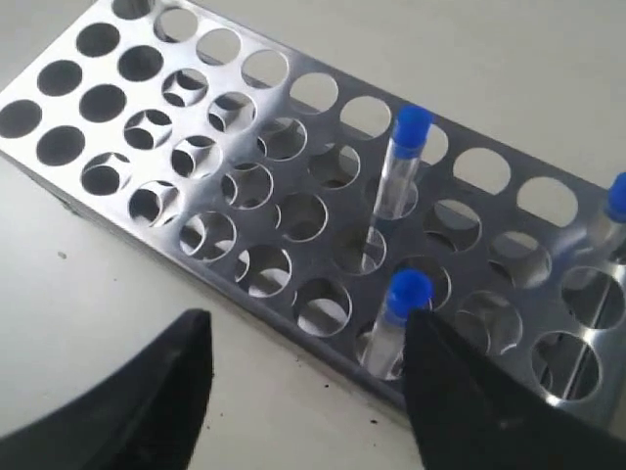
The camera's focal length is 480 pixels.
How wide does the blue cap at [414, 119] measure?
1.2 centimeters

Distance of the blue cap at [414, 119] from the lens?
16.2 centimeters

